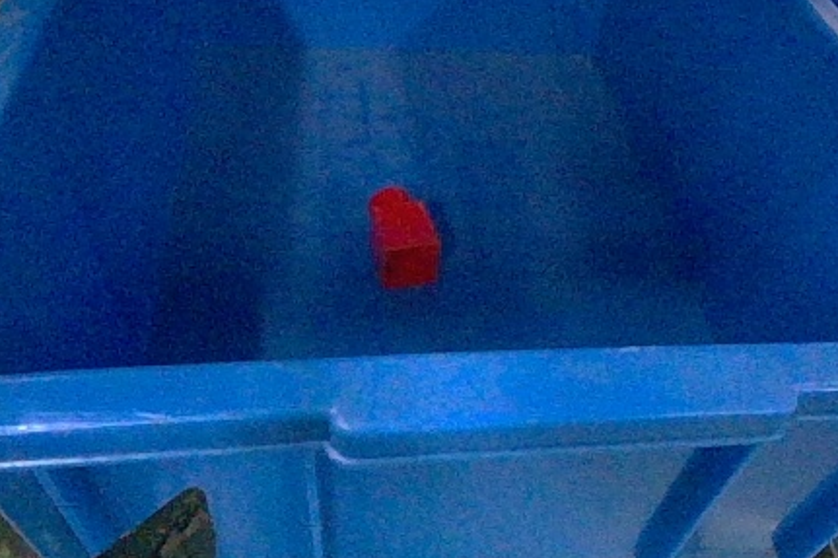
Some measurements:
Determine if the red block is positioned left of the end effector.
A: Yes
B: No
A

Would the red block remain out ahead of the end effector after it moves 0.7m forward?
A: Yes
B: No
B

